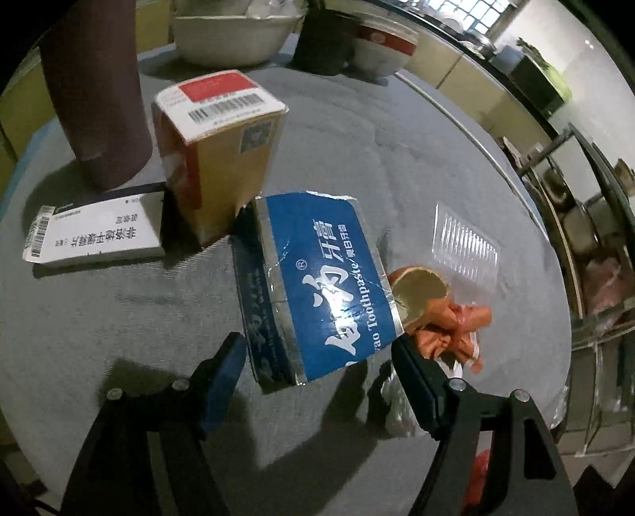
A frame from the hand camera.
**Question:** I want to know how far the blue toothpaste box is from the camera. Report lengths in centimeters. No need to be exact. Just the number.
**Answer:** 11

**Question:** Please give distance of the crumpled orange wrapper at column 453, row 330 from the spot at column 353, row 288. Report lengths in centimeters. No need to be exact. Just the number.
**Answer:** 9

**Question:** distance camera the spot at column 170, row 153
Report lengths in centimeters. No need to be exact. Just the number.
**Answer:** 8

